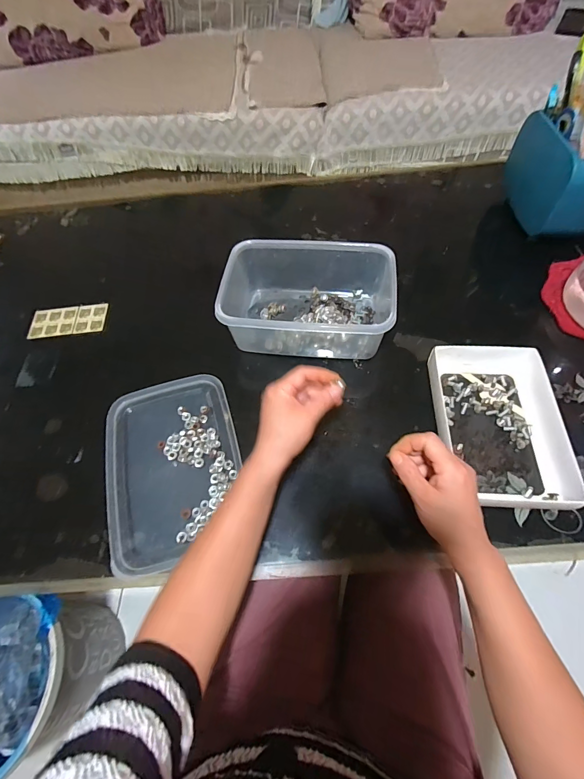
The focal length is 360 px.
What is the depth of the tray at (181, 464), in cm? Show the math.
Opposite edges: (167, 382), (167, 572)
Physical span ≈ 24.5 cm
Span in the image = 572 - 382 = 190 px
Depth = focal length * physical span / span in the image = 360 * 24.5 / 190 = 46.4 cm
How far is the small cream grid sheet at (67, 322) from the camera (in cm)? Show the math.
Opposite edges: (29, 325), (106, 316)
Physical span ≈ 13.2 cm
Span in the image = sqrt((106 - 29)^2 + (325 - 316)^2) = 78 px
Depth = focal length * physical span / span in the image = 360 * 13.2 / 78 = 60.9 cm
